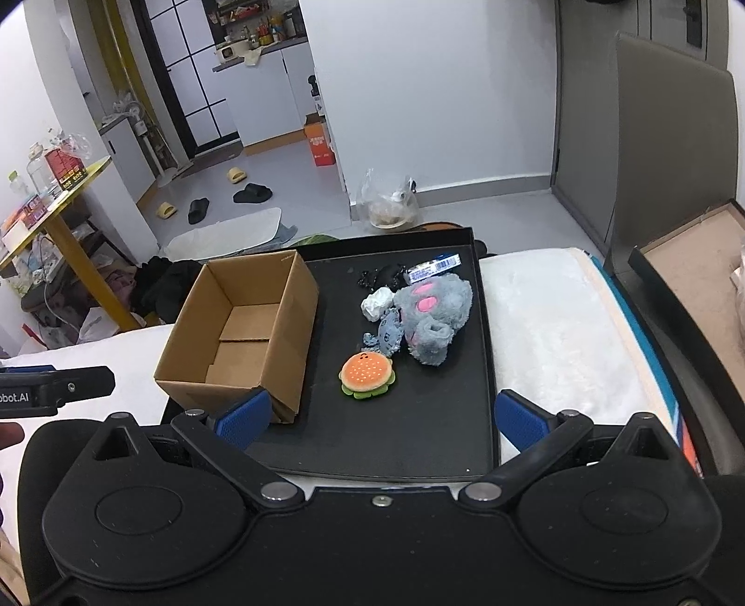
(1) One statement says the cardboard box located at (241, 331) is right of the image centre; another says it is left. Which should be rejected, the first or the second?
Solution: the first
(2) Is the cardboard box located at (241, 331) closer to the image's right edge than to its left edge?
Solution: no
